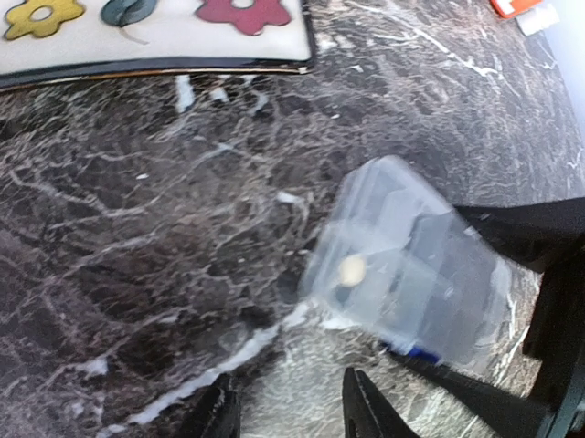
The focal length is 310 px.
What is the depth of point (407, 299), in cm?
13.8
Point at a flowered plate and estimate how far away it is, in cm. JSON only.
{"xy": [56, 40], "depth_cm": 7.4}
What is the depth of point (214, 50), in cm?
9.5
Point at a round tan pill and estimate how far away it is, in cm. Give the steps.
Position in the image: (352, 266)
Edge pixels: (352, 255), (352, 286)
Span in pixels = 286 - 255 = 31 px
Real span: about 1.3 cm
Distance from the camera = focal length * real span / span in pixels = 310 * 1.3 / 31 = 13.0 cm
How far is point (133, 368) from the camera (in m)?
0.091
